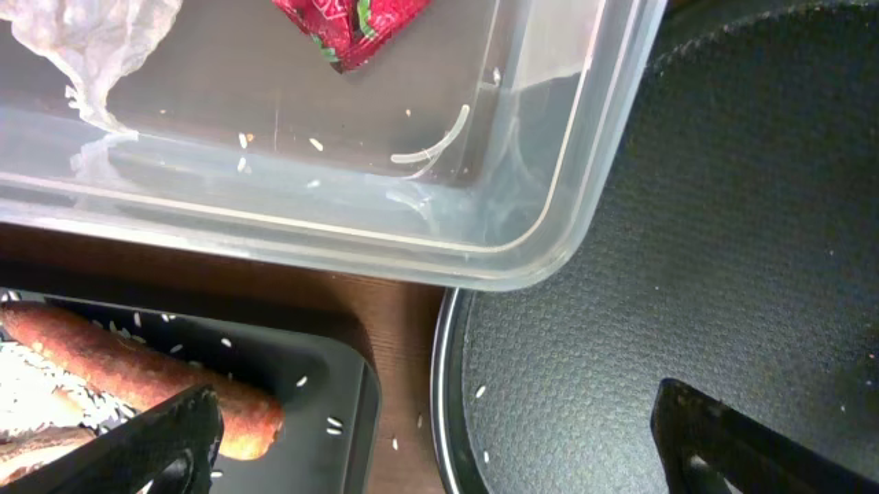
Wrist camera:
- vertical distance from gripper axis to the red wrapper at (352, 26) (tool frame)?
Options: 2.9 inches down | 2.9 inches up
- 2.9 inches up
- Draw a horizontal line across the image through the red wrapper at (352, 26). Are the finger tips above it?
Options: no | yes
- no
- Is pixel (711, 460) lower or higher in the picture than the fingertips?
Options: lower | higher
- lower
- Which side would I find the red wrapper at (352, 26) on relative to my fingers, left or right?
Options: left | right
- left
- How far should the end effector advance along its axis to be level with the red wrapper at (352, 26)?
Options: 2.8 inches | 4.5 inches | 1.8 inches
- 4.5 inches
